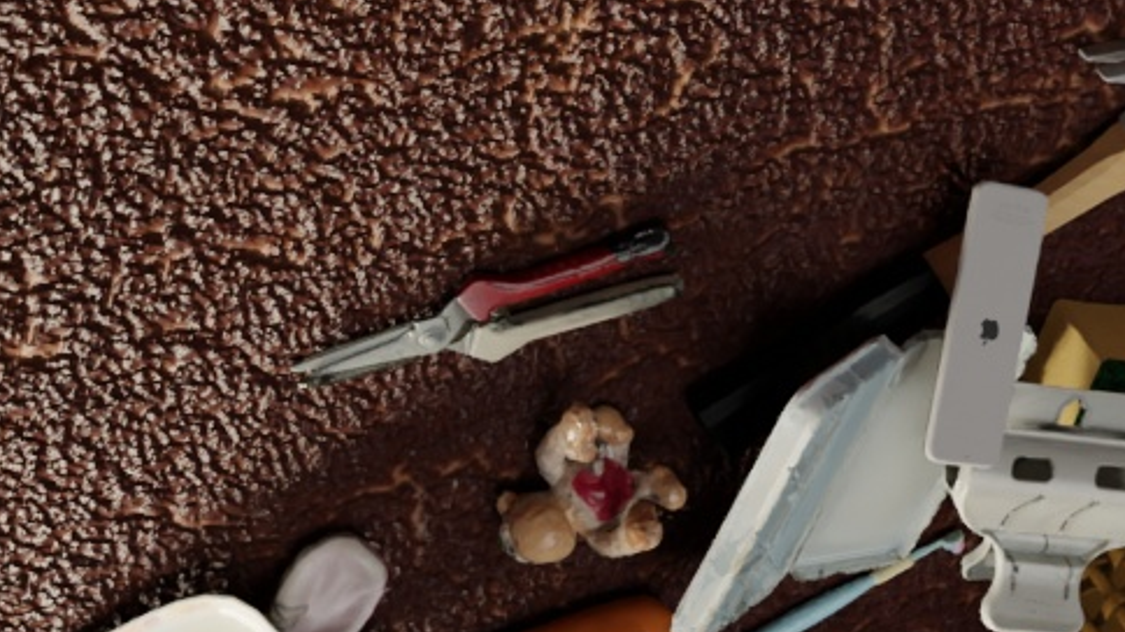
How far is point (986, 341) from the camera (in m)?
1.095
